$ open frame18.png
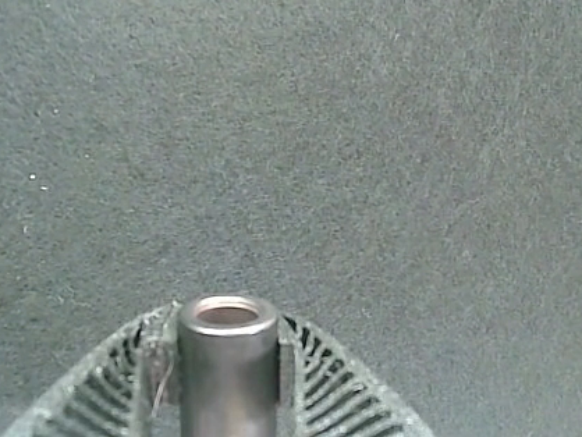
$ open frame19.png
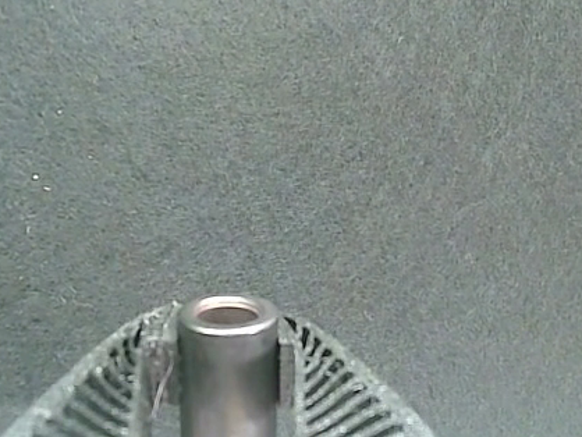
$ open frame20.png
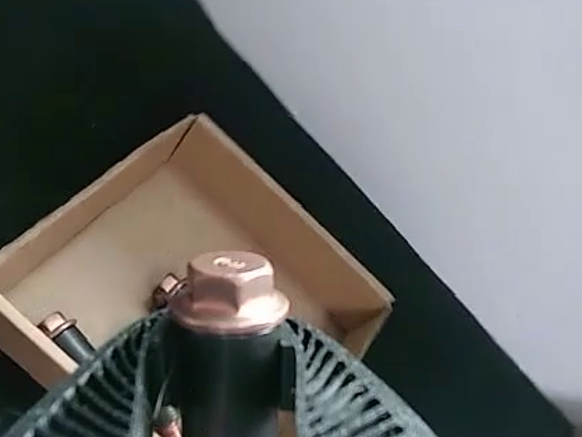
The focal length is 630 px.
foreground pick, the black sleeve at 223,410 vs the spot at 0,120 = black sleeve at 223,410
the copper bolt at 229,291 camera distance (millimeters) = 115
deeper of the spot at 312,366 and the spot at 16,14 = spot at 16,14
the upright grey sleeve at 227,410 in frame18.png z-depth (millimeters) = 120
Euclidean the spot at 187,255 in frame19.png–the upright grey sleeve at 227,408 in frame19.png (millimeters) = 71
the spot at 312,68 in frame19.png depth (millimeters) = 218
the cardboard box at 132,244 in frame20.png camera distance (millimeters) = 331
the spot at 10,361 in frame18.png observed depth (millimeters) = 156
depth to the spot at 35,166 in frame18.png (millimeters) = 169
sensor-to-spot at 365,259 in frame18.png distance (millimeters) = 213
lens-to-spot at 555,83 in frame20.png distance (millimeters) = 337
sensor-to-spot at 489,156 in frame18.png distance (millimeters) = 249
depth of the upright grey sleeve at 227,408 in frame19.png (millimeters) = 120
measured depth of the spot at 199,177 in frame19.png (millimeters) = 191
